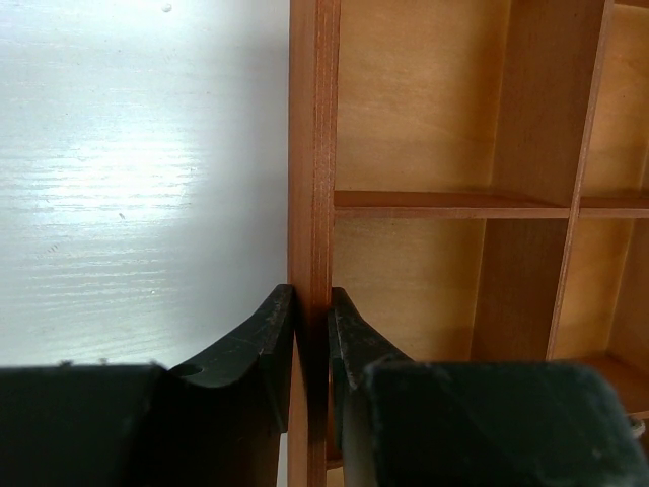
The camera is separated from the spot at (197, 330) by 153 millimetres.
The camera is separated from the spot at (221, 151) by 139 millimetres.
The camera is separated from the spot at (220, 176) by 141 millimetres.
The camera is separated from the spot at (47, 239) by 132 millimetres.
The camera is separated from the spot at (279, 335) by 97 millimetres.
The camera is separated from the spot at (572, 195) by 132 millimetres.
